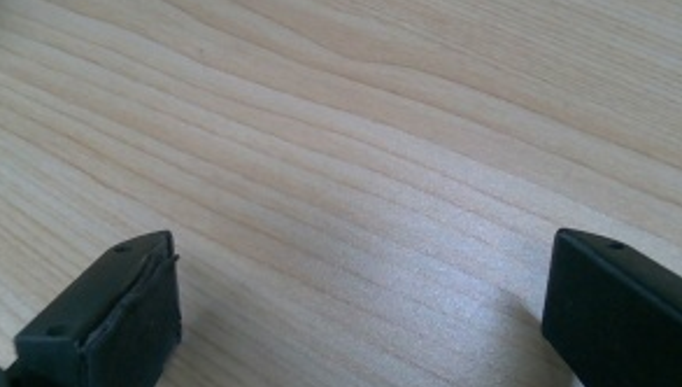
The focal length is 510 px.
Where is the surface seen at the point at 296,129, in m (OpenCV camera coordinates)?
(-0.011, -0.016, 0.131)

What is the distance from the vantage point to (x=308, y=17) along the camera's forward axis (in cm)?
15.5

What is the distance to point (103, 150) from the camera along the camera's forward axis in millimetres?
125

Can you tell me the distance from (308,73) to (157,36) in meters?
0.047

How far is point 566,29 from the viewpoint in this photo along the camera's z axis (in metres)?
0.156

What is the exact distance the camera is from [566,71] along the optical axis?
0.481 feet

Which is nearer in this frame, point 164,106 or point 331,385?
point 331,385

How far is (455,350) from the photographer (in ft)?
0.331

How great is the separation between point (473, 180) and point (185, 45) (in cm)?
8.9

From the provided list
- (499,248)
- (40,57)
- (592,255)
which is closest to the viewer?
(592,255)

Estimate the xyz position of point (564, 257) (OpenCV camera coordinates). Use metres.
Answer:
(0.037, 0.011, 0.085)

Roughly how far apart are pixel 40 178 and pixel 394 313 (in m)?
0.090

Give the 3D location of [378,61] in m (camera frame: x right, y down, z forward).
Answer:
(0.010, -0.037, 0.146)

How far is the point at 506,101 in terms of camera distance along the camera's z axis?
13.9 centimetres

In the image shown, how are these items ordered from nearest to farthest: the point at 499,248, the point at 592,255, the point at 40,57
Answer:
1. the point at 592,255
2. the point at 499,248
3. the point at 40,57

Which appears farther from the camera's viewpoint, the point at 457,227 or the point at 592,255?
the point at 457,227

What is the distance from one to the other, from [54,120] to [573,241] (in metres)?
0.124

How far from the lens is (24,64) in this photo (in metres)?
0.140

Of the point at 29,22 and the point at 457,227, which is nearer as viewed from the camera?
the point at 457,227

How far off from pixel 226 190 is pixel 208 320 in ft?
0.106

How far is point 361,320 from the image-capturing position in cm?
10.4

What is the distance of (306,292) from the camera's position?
0.349 ft

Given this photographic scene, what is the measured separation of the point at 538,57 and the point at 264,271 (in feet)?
0.330
